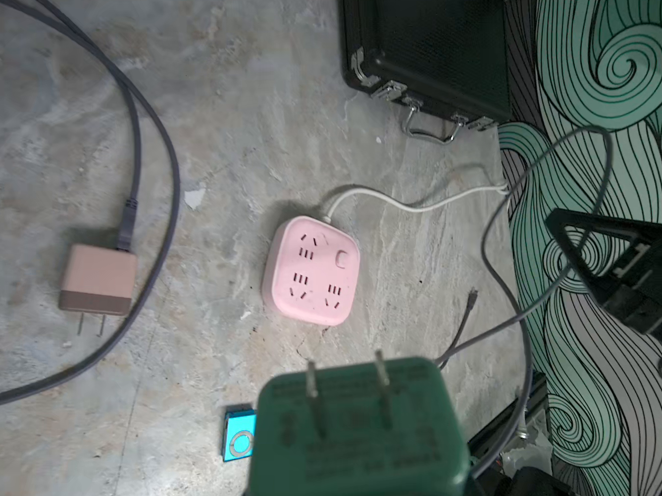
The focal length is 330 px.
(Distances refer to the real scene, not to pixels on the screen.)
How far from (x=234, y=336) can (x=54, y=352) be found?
0.423 feet

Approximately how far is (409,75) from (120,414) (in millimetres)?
431

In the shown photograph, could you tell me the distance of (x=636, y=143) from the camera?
1.649 ft

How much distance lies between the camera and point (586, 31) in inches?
21.33

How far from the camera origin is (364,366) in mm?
75

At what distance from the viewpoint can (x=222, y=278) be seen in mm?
327

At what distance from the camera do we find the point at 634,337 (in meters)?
0.526

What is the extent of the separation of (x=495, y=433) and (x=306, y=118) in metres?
0.559

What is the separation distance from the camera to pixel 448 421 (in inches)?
2.58

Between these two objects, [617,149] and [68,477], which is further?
[617,149]

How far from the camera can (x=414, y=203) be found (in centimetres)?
47.8

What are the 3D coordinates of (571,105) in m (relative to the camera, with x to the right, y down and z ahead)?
(0.430, -0.237, 0.570)

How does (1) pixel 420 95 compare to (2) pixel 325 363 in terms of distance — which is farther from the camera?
(1) pixel 420 95

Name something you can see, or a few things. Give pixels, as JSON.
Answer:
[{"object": "green square charger plug", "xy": [357, 447]}]

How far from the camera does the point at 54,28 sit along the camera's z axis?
0.283 meters

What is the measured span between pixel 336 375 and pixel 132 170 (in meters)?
0.292

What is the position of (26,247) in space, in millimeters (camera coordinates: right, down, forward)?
(-214, 1, 260)
